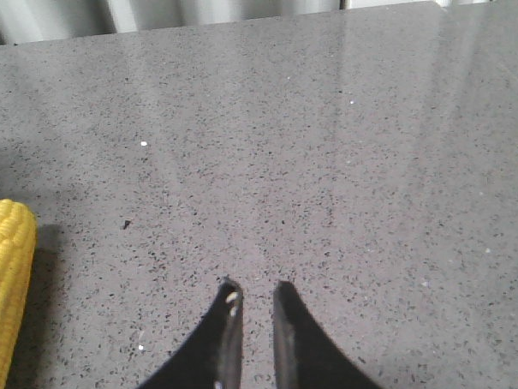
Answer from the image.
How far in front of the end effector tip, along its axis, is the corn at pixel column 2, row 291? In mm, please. 91
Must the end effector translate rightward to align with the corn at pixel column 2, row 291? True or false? False.
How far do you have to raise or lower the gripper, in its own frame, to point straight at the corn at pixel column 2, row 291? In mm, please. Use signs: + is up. -52
